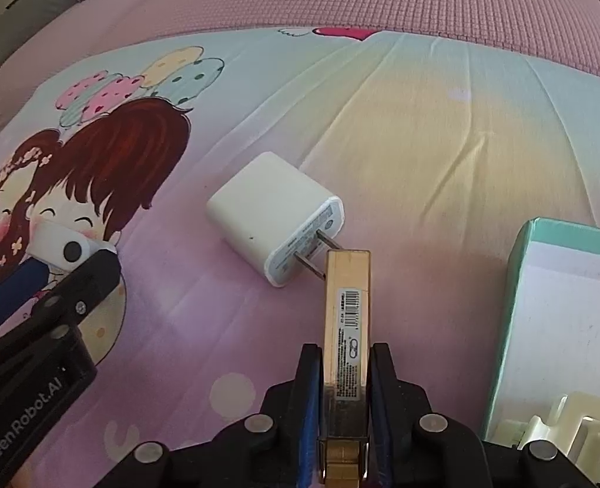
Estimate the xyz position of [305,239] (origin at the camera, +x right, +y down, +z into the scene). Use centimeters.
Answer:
(0.2, -0.2, 14.0)

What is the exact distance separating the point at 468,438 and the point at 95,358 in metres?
0.17

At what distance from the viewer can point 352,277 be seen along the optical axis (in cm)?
11.6

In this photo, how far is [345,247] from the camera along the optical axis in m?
0.15

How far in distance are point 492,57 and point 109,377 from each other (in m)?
0.30

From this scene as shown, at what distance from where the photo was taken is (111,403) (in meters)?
0.14

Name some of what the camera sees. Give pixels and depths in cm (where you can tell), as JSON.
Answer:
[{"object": "long gold box", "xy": [347, 316], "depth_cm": 11.2}, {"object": "white charger", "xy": [275, 221], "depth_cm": 13.7}, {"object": "teal-rimmed box", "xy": [516, 316]}]

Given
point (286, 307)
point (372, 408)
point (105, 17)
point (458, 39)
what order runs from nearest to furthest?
point (372, 408) → point (286, 307) → point (458, 39) → point (105, 17)

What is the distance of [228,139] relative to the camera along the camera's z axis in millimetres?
199

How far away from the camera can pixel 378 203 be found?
15.6cm

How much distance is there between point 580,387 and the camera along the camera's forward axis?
95mm

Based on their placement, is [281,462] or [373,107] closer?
[281,462]

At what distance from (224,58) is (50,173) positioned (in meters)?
0.17

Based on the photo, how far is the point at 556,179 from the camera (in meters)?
0.14

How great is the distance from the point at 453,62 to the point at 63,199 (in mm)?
280

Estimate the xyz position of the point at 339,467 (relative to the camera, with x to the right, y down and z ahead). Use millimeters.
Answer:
(11, 68, 96)

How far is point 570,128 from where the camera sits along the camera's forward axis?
0.15 meters

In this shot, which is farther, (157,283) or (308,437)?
(157,283)
